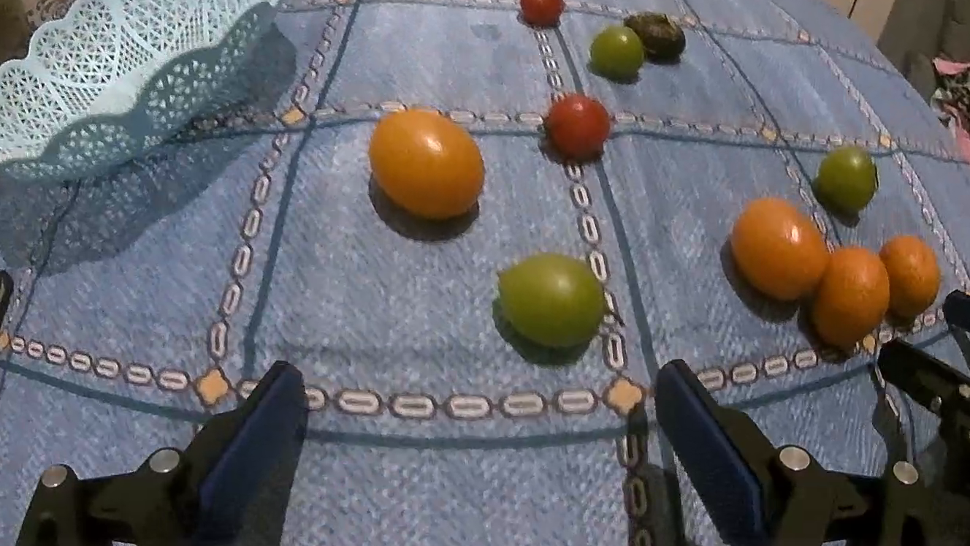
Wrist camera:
From this view, does the green fruit at x=552, y=299 appear wider than 70 millimetres? (Y/N)
N.

So if the pale blue lattice basket at x=131, y=54 were to go to where the green fruit at x=552, y=299 is, what's that move in the camera's left/right, up/down and forward/back?
252 millimetres to the right, 142 millimetres down, 95 millimetres back.

